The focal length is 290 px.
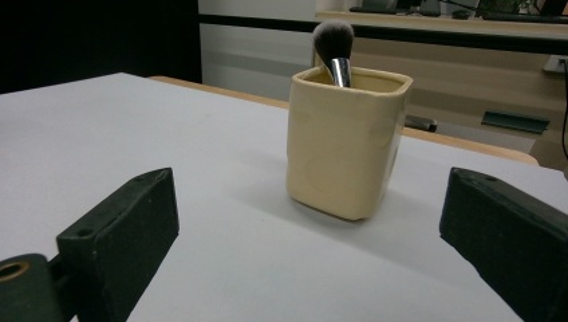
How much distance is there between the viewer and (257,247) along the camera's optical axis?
0.210 meters

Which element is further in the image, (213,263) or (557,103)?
(557,103)

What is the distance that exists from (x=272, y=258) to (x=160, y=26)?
5.303 feet

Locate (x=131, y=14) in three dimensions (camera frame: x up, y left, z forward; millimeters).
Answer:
(693, 717, 1368)

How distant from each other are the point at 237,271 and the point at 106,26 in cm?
149.0

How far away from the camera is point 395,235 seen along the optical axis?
0.742ft

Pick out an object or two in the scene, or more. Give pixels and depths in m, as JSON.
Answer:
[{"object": "brush", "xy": [334, 46], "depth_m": 0.242}, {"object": "cup", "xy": [347, 142], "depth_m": 0.203}]

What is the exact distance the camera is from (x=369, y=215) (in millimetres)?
233

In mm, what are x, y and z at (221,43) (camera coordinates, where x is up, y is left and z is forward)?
(709, 374, 1761)

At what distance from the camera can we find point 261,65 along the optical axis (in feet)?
5.492

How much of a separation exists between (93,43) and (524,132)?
6.041 ft

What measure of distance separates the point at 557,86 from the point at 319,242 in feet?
4.329

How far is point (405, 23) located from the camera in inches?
46.84

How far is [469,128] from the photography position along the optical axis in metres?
1.386

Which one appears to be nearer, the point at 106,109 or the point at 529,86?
the point at 106,109

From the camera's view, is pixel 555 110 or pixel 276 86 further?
pixel 276 86

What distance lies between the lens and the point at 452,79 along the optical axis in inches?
48.07

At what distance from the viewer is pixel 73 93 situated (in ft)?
1.735
